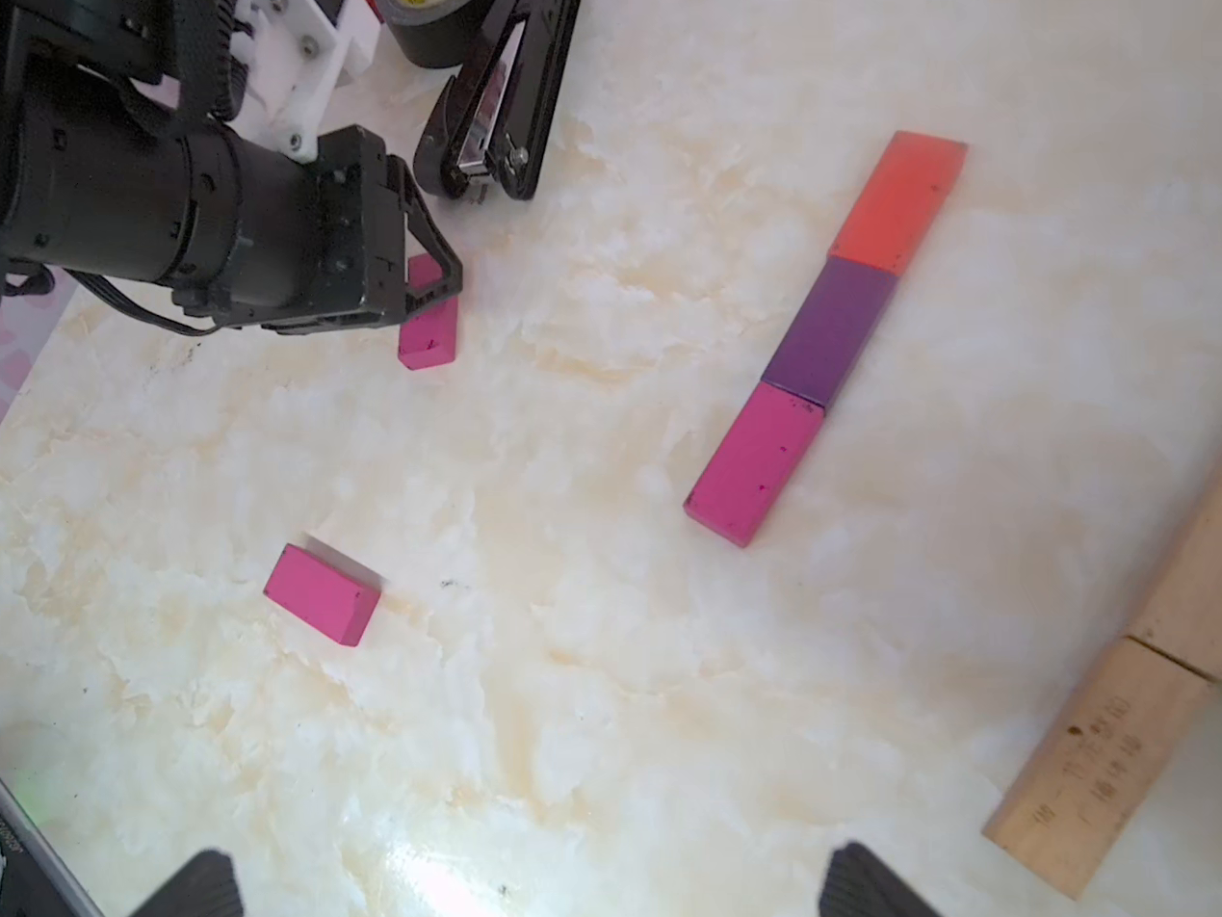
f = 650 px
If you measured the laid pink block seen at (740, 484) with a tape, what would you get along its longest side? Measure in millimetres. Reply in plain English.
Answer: A ruler laid along the laid pink block seen at (740, 484) would read about 62 mm.
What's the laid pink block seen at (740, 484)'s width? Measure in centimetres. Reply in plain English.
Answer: For the laid pink block seen at (740, 484), the width is 3.0 cm.
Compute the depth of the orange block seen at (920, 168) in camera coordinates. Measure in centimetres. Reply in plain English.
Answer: Looking through the camera, the orange block seen at (920, 168) is about 27.4 cm away.
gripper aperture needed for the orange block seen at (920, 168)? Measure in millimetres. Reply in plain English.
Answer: The breadth of the orange block seen at (920, 168) is about 31 mm.
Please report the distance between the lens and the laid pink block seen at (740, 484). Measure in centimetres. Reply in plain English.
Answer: The laid pink block seen at (740, 484) is at a depth of 26.8 cm.
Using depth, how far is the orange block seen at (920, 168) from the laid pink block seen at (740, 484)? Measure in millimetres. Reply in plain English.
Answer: Straight-line distance, the orange block seen at (920, 168) to the laid pink block seen at (740, 484): 148 mm.
